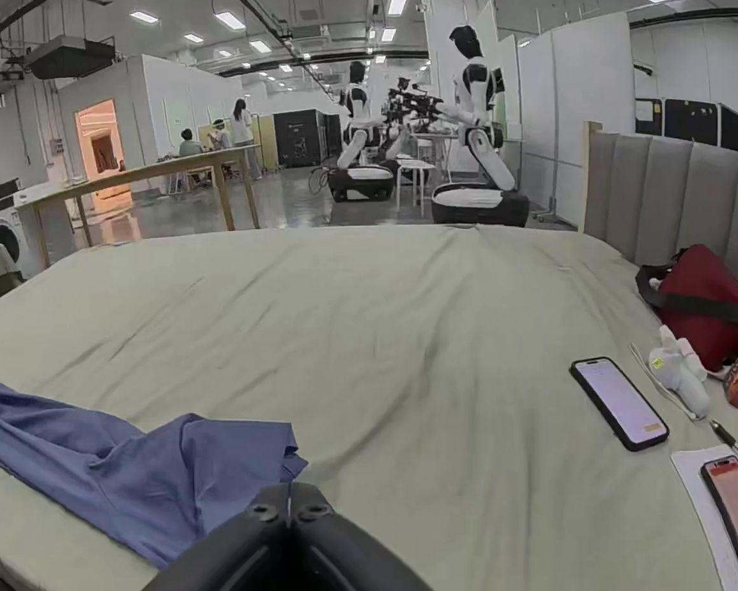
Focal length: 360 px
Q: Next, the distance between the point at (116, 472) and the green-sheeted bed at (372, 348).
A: Estimated: 14.3 inches.
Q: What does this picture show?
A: It shows a robot gripper near a blue cloth on a pale green bed, with humanoid robots and people in the large room beyond.
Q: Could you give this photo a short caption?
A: Robot gripper over a bed in a workshop
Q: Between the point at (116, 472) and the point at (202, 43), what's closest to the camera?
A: The closer one is the point at (116, 472).
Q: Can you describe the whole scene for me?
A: A dark gripper reaches over a bed with a pale green sheet, where a blue cloth lies on the left and phones, a white device and a red bag sit on the right. Behind the bed, two black-and-white humanoid robots stand on wheeled-looking bases in a large indoor space. A few people are gathered farther back on the left, near a lit orange doorway.
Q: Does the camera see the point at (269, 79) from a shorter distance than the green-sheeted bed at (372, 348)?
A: no
